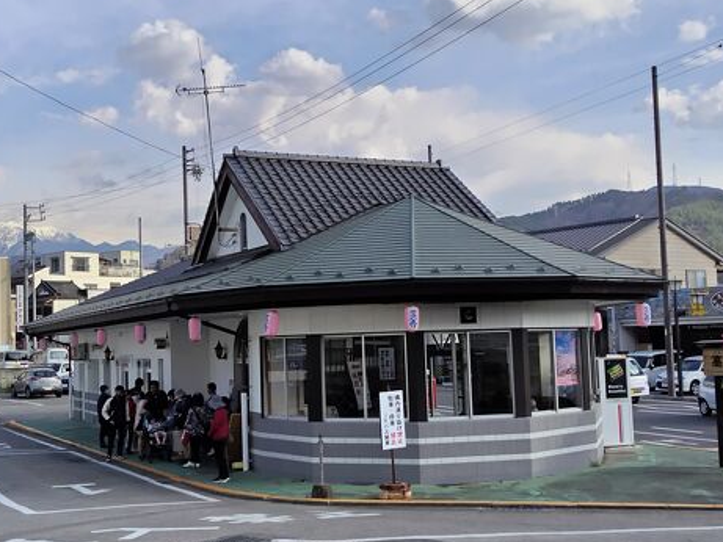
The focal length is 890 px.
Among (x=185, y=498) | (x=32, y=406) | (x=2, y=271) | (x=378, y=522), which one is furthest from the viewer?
(x=2, y=271)

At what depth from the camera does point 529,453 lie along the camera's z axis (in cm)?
1523

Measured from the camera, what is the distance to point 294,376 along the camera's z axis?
15.9 metres

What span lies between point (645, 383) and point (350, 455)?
2357 cm

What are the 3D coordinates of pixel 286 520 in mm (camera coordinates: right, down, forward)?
(-1014, 3369, 11875)

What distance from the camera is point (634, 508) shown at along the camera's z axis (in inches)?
516

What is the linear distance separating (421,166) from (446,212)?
6.10 meters

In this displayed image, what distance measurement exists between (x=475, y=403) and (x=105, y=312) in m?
11.0

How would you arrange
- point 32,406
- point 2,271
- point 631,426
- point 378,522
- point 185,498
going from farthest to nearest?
1. point 2,271
2. point 32,406
3. point 631,426
4. point 185,498
5. point 378,522

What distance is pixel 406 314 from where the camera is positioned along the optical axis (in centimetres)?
1468

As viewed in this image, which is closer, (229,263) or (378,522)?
(378,522)

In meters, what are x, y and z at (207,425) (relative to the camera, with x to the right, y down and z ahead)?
(-3.08, 3.10, 17.67)

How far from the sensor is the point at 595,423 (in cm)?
1691

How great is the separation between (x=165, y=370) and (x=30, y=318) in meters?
53.4

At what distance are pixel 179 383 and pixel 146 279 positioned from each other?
29.9 feet

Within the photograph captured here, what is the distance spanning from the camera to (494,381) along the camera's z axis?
1536cm

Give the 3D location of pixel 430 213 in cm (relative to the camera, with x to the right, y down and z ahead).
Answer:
(141, -117, 1815)

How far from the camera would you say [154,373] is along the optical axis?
73.8 ft

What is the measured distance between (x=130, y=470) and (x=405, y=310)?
296 inches

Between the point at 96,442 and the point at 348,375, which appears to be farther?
the point at 96,442

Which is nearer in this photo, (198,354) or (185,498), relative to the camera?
(185,498)

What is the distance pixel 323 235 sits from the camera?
1891 centimetres

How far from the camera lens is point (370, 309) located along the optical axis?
50.0 feet
